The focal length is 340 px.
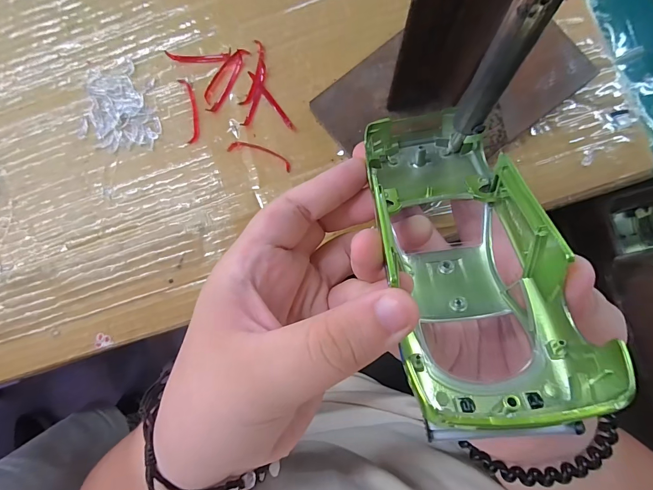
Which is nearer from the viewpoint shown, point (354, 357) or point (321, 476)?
point (354, 357)

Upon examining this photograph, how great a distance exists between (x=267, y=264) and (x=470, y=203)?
90 mm

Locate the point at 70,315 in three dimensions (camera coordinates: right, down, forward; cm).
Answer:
(-17.7, 4.9, 23.1)

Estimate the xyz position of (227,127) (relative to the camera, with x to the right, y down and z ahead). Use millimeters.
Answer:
(-68, -81, 236)

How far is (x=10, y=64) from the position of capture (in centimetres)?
24.3

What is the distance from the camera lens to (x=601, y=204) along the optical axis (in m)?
0.320

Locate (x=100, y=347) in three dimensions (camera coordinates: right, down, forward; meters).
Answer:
(-0.156, 0.071, 0.231)

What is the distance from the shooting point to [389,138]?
0.168m

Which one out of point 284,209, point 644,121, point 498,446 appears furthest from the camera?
point 644,121

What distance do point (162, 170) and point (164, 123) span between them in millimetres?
33

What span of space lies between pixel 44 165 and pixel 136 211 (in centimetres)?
7.7

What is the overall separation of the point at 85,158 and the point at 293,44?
6.54 inches

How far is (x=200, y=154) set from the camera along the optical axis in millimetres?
235

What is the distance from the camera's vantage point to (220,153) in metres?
0.235

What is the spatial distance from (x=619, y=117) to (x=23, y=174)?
15.98 inches

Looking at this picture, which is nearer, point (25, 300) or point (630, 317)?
point (25, 300)

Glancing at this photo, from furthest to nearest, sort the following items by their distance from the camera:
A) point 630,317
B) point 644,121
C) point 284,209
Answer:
point 630,317, point 644,121, point 284,209

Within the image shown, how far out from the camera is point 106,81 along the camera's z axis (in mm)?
238

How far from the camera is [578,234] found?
33.7cm

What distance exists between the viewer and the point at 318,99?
0.739ft

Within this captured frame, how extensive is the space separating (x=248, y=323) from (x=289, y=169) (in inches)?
5.27

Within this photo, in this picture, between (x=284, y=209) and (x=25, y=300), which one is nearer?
(x=284, y=209)

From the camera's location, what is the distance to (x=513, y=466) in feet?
0.575
